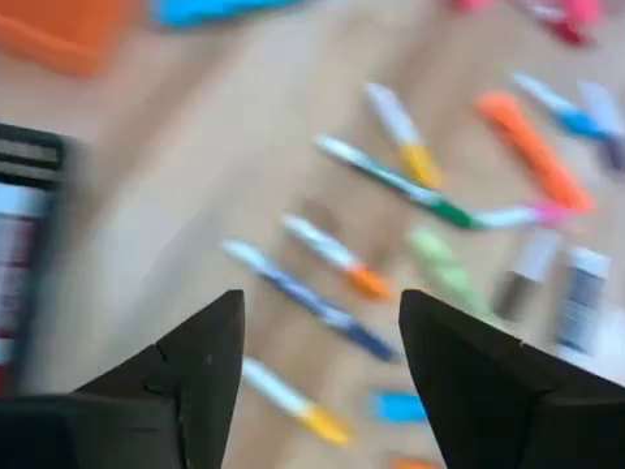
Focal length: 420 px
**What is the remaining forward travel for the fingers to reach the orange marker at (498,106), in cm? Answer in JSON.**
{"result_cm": 26.1}

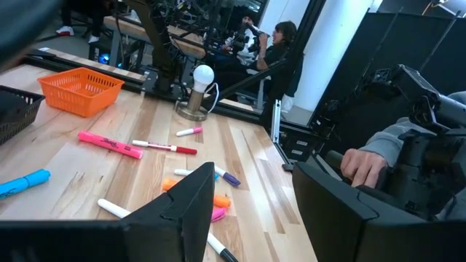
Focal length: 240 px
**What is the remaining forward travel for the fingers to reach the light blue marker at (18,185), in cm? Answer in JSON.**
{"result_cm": 16.2}

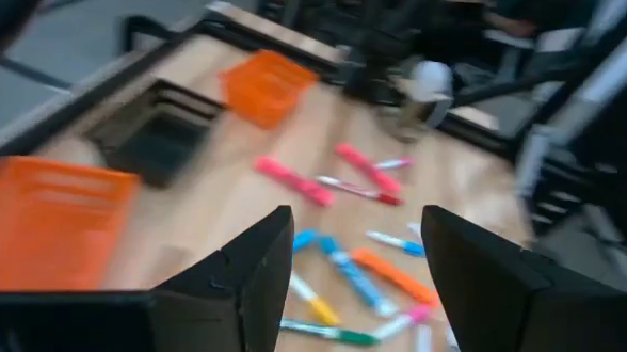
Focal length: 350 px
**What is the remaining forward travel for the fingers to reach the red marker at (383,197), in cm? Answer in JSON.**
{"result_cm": 39.7}

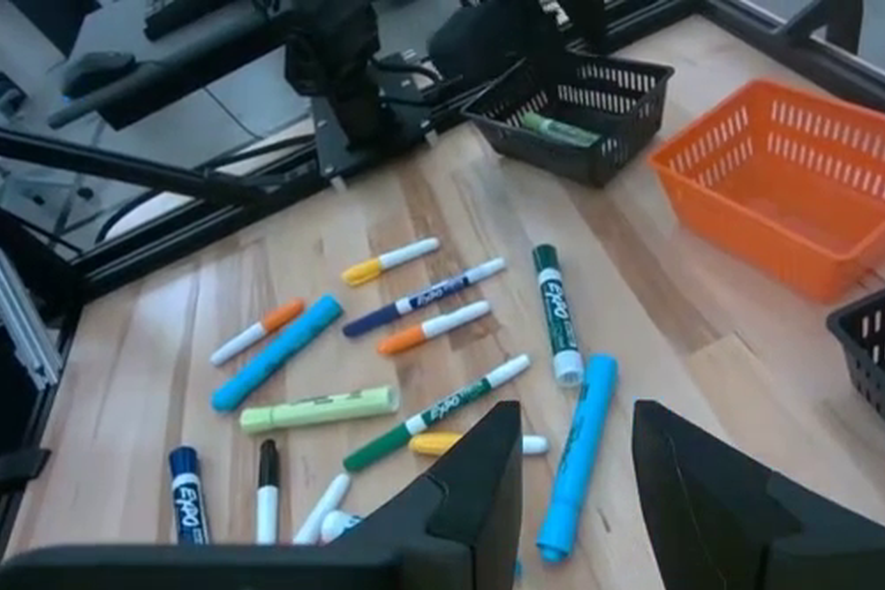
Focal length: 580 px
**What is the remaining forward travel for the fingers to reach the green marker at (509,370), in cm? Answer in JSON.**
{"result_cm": 24.4}

